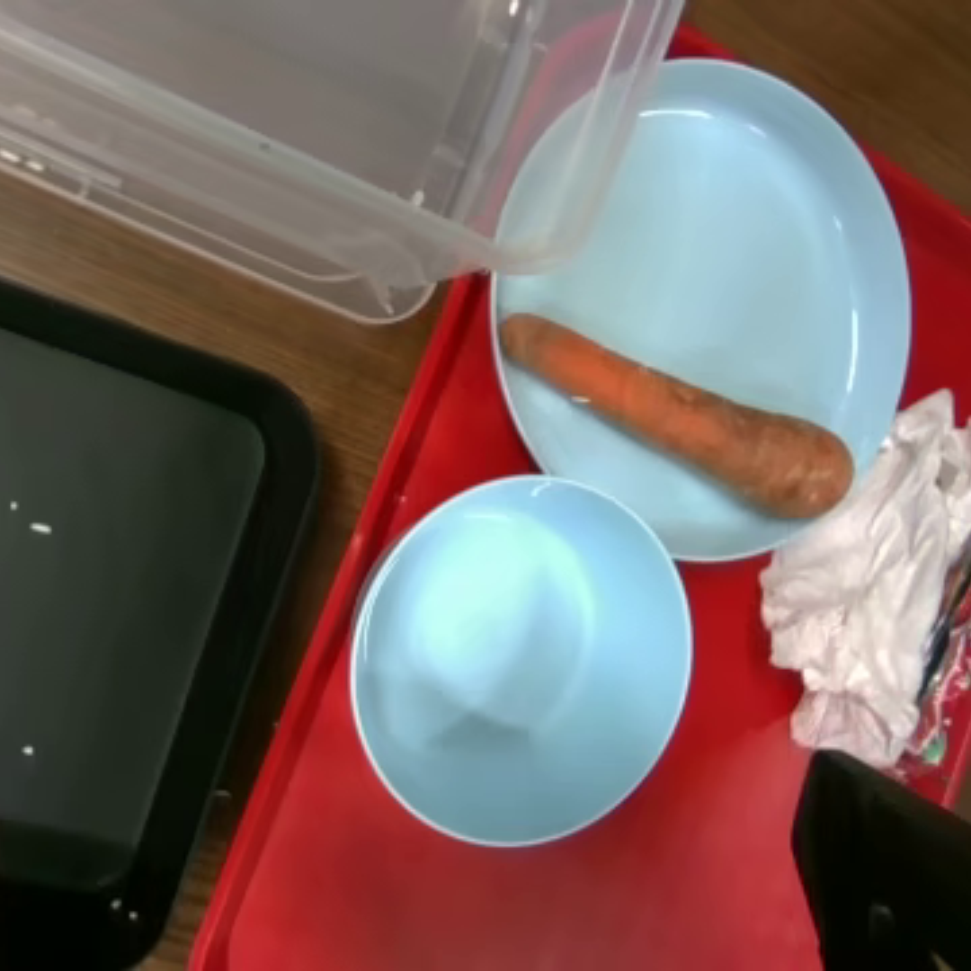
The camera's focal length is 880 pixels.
Input: Which border of the frame, left or right, lies furthest from the plate seen at (x=732, y=281)?
Output: left
Input: Does the part of the black tray seen at (x=41, y=408) fall inside the right half of the frame?
Output: no
